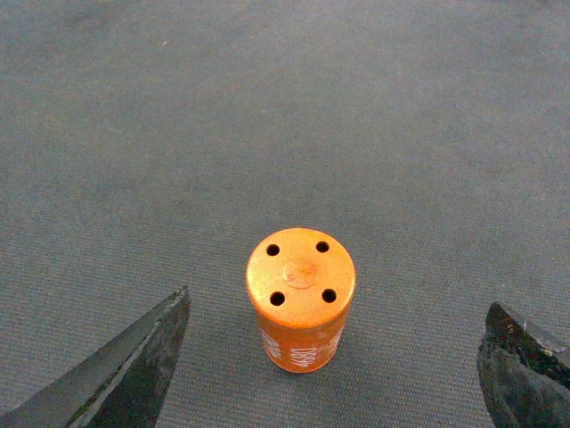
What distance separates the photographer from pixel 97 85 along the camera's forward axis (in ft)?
1.237

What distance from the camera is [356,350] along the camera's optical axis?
0.207 meters

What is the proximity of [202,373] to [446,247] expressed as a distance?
0.587 ft

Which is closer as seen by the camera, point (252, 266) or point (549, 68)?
point (252, 266)

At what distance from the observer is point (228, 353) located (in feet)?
0.678

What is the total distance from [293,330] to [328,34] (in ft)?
1.382

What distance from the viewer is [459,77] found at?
0.388 meters

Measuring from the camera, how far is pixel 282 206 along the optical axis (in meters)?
0.272

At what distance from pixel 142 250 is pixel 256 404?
129mm

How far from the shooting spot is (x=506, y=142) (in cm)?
32.1

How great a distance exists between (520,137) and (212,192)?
28.0 centimetres

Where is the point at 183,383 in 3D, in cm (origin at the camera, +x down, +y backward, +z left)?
(8.9, -19.7, 6.0)

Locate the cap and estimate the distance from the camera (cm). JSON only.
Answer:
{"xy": [301, 300], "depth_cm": 14.1}

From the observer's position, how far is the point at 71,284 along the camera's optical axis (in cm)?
23.3

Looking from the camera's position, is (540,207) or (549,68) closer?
(540,207)

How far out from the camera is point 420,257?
9.65 inches

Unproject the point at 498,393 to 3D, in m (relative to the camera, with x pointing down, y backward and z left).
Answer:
(0.042, -0.088, -0.051)

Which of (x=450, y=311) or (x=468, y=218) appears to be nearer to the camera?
(x=450, y=311)
